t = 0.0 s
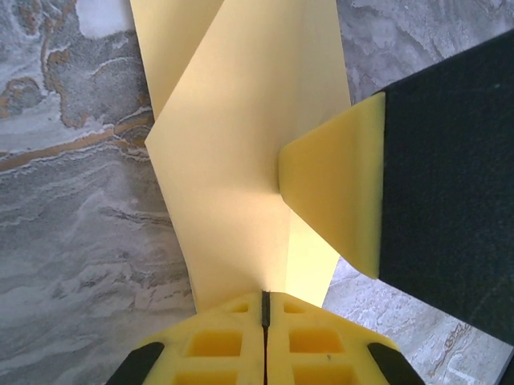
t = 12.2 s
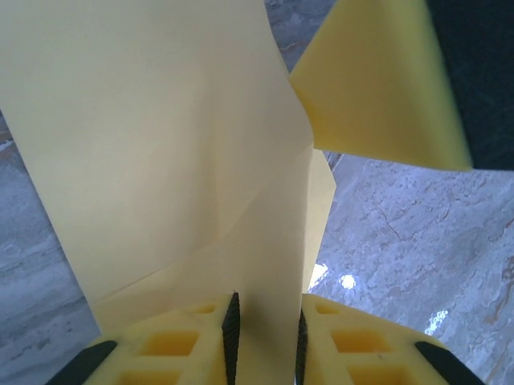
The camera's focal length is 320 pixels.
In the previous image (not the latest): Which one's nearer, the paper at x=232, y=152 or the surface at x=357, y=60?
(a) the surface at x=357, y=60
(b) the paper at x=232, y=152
(b)

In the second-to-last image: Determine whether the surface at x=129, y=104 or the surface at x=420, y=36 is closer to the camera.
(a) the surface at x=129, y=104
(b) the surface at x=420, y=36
(a)

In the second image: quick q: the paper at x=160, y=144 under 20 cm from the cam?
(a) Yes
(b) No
(a)

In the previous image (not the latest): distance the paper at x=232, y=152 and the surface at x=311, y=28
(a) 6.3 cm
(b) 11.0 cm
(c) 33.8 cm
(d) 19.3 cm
(a)

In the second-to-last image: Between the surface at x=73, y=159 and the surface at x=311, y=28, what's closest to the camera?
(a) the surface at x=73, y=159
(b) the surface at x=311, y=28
(a)

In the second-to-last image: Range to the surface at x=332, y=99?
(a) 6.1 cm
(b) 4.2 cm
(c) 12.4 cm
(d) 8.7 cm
(c)

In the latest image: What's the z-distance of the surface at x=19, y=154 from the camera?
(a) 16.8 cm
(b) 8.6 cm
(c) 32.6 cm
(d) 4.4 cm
(b)

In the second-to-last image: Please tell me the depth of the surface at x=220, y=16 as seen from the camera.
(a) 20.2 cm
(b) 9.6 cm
(b)

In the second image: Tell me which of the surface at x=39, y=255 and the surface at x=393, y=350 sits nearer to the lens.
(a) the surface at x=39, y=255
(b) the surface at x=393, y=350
(b)

